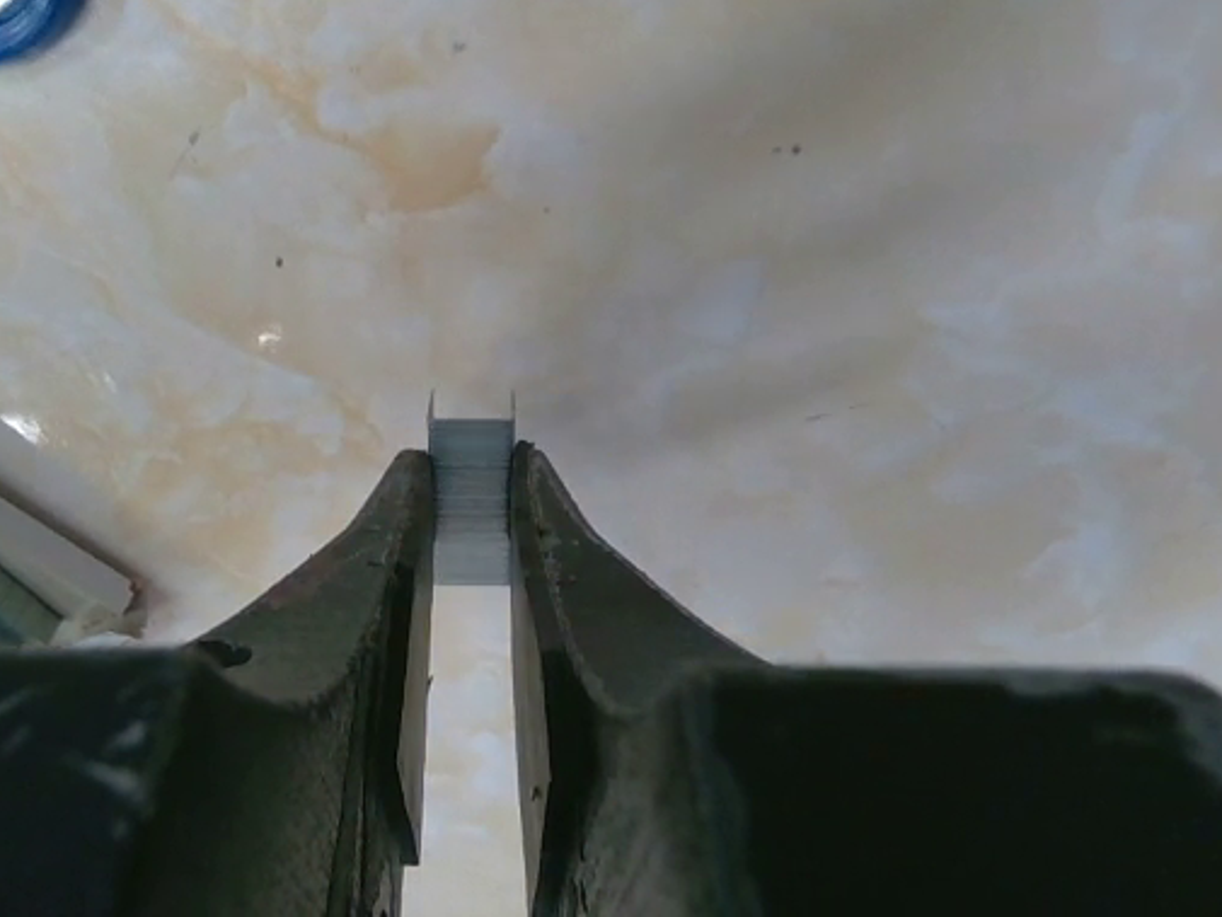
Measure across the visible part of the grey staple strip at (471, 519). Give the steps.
Physical size ~ 2.7 cm
Edge pixels: (471, 419), (471, 584)
Size in pixels = 584 - 419 = 165 px
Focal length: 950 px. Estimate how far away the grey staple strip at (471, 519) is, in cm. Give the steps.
Distance = focal length * physical size / size in pixels = 950 * 2.7 / 165 = 15.5 cm
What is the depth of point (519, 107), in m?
0.143
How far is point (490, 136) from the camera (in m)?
0.145
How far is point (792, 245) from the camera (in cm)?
15.1
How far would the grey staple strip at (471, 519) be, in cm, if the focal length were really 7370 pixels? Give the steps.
Distance = focal length * physical size / size in pixels = 7370 * 2.7 / 165 = 120.6 cm
